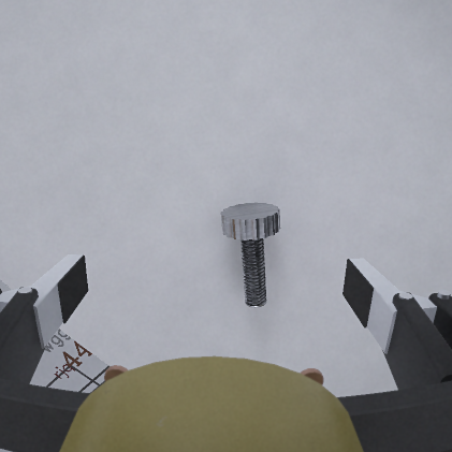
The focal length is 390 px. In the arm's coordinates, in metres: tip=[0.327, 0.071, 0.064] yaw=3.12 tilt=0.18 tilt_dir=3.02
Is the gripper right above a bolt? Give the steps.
Bolt: at (252, 227)
Where the gripper would land: (198, 236)
Offset right in the picture ≈ 0.021 m
Offset up in the picture ≈ 0.013 m
Picture right, in the arm's axes = (cos(yaw), sin(yaw)) = (cos(3.12), sin(3.12)) = (-1.000, 0.022)
Picture up, in the arm's axes = (-sin(yaw), cos(yaw)) = (-0.022, -1.000)
Move = offset right × picture right + offset up × picture up = 0.021 × (-1.000, 0.022) + 0.013 × (-0.022, -1.000) = (-0.021, -0.013) m
Goal = tip + move = (0.327, 0.071) + (-0.021, -0.013) = (0.306, 0.058) m
Distance to move = √((-0.021)² + (-0.013)²) = 0.025 m
Lined up (within 0.02 m)? 0.025 ≥ 0.02, so no
